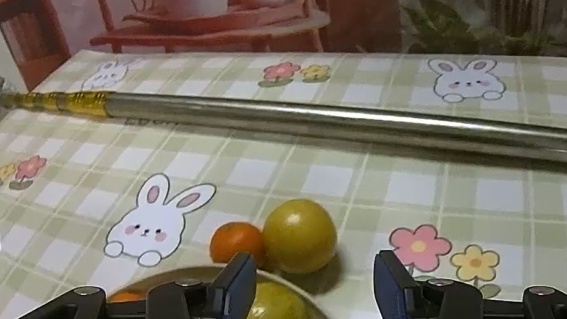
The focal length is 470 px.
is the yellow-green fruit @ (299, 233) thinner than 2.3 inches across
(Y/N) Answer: Y.
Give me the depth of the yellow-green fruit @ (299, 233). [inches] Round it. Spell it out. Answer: Eleven inches.
